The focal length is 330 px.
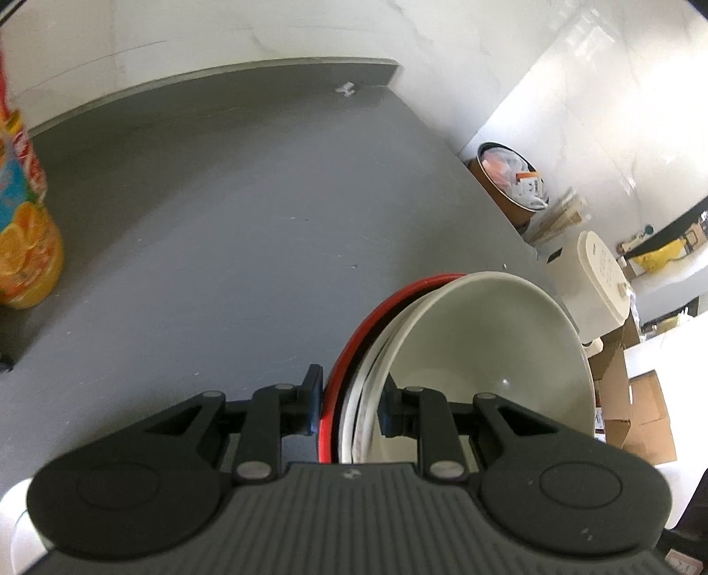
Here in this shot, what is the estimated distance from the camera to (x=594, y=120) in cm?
62.0

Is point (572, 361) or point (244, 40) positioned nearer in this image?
point (572, 361)

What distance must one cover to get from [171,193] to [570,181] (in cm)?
97.5

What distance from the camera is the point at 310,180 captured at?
32.9 cm

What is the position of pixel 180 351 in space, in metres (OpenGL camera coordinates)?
(-0.127, -0.043, -0.219)

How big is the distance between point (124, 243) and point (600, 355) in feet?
3.788

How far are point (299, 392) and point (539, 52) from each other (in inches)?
40.07

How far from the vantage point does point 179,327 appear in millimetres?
225

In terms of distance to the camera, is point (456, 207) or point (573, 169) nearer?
point (456, 207)

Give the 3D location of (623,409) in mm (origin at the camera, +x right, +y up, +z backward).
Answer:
(930, -398, -789)

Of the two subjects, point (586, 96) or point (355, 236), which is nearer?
point (355, 236)

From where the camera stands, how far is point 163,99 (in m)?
0.273

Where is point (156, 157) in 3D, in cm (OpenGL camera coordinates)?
(-20.1, 14.0, -27.5)

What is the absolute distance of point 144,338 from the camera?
21.1 centimetres

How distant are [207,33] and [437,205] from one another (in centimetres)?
34.0

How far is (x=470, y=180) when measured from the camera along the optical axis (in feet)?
1.441

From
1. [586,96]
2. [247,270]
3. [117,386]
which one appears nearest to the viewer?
[117,386]

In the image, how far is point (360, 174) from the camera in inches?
14.15

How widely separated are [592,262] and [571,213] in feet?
0.815

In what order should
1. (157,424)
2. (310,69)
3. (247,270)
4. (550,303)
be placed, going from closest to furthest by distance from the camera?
(157,424) → (550,303) → (247,270) → (310,69)

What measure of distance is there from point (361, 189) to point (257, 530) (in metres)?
0.343

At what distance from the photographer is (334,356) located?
0.855 ft

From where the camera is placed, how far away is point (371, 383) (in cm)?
11.4
